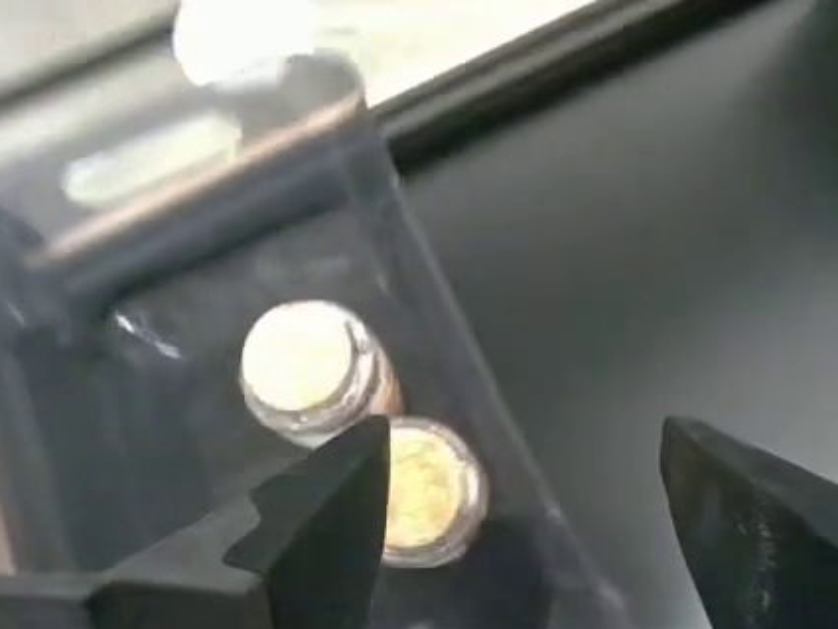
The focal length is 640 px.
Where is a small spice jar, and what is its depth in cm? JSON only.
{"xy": [318, 373], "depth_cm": 16.8}
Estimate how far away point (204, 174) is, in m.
0.213
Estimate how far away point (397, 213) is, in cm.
25.8
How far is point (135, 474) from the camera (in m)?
0.233
